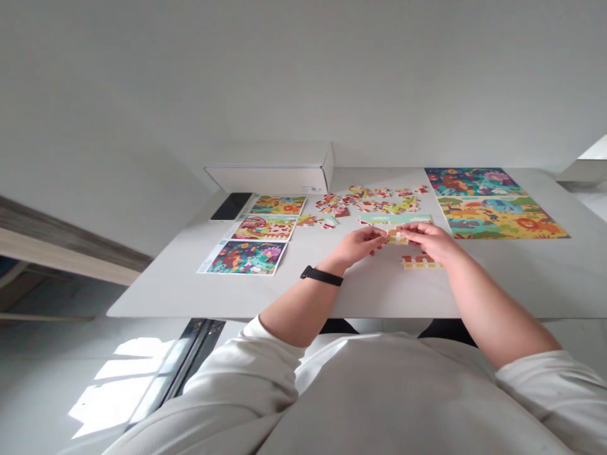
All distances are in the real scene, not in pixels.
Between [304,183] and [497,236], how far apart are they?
2.160ft

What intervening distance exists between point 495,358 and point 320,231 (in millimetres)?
494

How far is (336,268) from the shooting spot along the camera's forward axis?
1.284 feet

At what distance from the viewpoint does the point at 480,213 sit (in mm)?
482

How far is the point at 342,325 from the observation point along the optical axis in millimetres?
591

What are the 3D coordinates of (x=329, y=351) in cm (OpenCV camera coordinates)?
(5.6, 36.0, 42.6)

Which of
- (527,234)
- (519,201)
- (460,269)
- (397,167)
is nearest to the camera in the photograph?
(460,269)

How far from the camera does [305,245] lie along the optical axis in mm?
542

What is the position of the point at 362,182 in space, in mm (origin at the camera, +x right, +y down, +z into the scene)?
(216, -219, 709)

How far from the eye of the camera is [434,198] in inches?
22.46

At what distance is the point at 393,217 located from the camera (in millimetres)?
546

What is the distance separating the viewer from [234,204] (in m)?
0.822

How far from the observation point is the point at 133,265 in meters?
0.875

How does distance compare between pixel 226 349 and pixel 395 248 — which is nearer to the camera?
pixel 226 349

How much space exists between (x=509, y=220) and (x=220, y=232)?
84.3 centimetres

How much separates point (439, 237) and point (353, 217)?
0.897 ft

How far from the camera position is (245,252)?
568 mm

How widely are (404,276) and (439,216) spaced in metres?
0.276

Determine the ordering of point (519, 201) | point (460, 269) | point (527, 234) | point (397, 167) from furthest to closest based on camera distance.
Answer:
point (397, 167) → point (519, 201) → point (527, 234) → point (460, 269)

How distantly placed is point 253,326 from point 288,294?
0.076m

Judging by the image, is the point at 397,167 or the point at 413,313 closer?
the point at 413,313

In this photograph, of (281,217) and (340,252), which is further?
(281,217)

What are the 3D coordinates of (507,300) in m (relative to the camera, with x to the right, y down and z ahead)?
(0.333, 0.163, 0.244)
